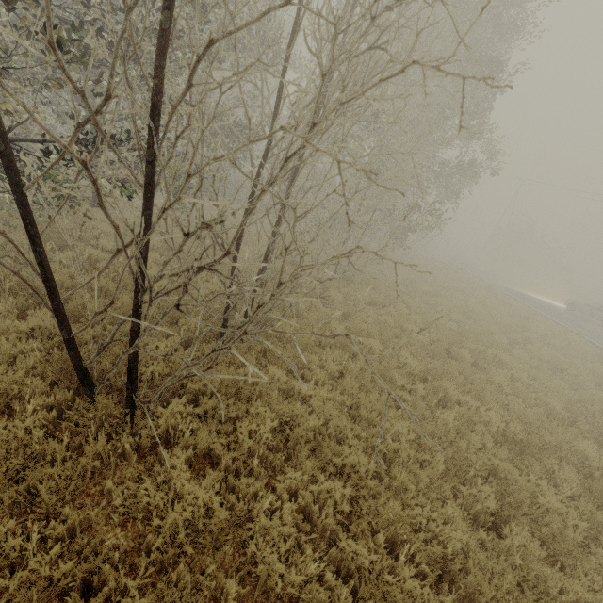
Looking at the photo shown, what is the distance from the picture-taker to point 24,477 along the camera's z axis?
11.2ft

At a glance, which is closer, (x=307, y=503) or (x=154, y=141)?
(x=154, y=141)

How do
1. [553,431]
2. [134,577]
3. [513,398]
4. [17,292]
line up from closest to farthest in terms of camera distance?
[134,577] < [17,292] < [553,431] < [513,398]

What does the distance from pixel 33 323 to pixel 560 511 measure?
9447 mm

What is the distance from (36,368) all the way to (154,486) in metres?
3.22

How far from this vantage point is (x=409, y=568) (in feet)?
11.7

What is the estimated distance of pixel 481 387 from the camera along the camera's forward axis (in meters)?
7.64

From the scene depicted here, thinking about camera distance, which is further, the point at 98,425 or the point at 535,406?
the point at 535,406

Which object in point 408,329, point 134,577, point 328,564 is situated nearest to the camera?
point 134,577

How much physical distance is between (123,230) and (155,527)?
10888 millimetres

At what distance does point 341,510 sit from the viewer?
442 cm

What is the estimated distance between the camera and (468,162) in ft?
55.0

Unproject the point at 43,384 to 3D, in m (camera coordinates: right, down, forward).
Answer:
(-3.81, 1.23, 4.45)

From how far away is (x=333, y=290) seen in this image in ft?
39.4

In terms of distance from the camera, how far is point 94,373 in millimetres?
4508

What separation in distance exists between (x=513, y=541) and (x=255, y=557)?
3498 millimetres

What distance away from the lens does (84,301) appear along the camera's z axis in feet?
20.9

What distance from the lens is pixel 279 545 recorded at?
3.46m

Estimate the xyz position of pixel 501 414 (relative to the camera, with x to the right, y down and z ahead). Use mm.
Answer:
(5001, 2812, 7531)

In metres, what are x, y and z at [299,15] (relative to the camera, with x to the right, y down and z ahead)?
(-0.04, -4.49, 4.73)

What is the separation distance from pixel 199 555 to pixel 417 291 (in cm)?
1494

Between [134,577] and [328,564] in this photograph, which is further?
[328,564]
